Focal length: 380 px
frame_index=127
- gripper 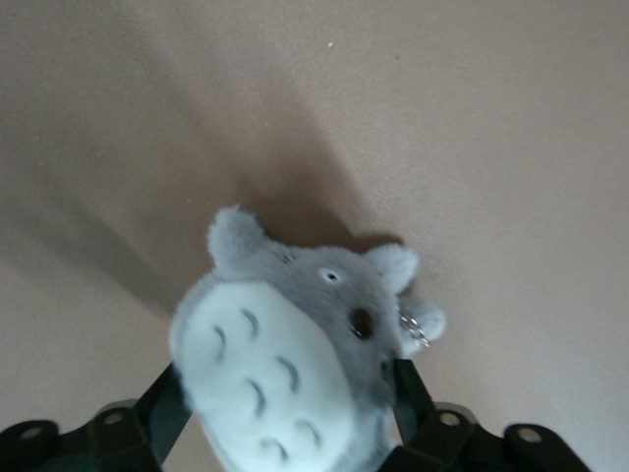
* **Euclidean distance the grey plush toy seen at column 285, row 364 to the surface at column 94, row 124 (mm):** 105
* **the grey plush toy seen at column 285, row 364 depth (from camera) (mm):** 121
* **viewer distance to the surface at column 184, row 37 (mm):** 123
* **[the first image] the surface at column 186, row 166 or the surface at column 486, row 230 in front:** surface at column 186, row 166
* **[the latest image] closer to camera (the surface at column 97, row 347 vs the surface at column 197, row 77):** surface at column 197, row 77
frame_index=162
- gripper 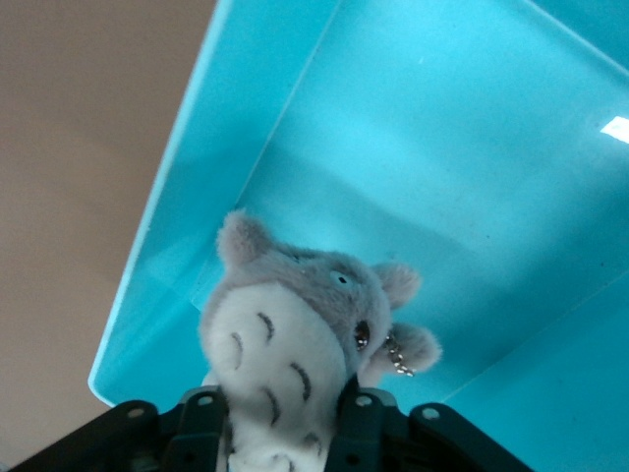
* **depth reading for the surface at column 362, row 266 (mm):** 158
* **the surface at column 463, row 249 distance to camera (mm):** 238
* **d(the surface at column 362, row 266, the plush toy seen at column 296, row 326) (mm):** 47
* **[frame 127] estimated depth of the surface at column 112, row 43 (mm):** 121
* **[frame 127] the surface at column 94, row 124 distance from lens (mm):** 131
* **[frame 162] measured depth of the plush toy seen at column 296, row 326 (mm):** 121
